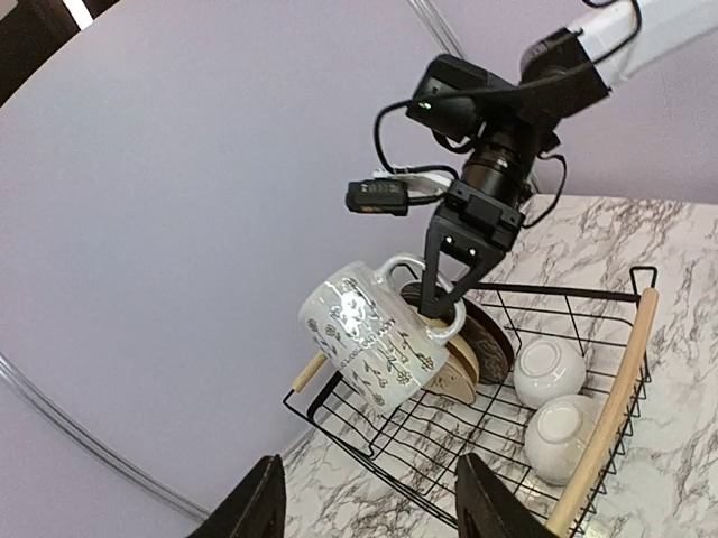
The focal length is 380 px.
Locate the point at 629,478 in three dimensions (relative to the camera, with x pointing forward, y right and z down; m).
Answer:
(0.332, 0.315, 0.240)

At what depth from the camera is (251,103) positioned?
2.106 feet

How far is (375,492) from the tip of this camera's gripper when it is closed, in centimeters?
56.0

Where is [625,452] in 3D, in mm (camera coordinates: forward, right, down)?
(360, 322, 218)

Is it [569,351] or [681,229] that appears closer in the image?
[569,351]

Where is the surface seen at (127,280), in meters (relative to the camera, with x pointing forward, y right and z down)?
(0.602, -0.437, 0.007)

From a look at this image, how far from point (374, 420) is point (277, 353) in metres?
0.236

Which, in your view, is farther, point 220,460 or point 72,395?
point 220,460

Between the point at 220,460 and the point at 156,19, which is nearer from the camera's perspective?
the point at 156,19

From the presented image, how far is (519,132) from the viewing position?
0.965ft

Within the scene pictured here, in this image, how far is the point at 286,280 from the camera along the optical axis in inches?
28.89

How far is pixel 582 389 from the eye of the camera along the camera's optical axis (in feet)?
1.538

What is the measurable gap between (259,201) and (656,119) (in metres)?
0.779

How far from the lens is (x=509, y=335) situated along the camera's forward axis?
0.645 meters

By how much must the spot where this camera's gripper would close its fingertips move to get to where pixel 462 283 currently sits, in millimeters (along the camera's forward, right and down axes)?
(210, 78, -48)

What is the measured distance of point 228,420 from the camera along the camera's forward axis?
0.728 metres

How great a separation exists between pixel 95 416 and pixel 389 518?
1.971 ft

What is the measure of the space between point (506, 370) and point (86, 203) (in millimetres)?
756

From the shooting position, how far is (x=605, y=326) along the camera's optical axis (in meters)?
0.517

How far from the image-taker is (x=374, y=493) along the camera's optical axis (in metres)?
0.562

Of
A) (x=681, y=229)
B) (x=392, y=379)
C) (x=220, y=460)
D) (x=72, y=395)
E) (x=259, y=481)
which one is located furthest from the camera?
(x=220, y=460)

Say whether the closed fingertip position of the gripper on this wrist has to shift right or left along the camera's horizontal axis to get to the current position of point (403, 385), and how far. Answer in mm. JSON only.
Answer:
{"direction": "right", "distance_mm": 29}

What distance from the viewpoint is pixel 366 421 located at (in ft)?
2.325

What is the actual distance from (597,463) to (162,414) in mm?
748

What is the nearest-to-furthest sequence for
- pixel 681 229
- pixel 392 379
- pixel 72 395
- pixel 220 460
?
1. pixel 392 379
2. pixel 681 229
3. pixel 72 395
4. pixel 220 460

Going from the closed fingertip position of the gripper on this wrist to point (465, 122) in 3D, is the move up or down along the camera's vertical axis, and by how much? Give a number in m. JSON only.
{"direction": "up", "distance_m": 0.186}

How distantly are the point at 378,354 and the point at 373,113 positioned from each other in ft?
1.984
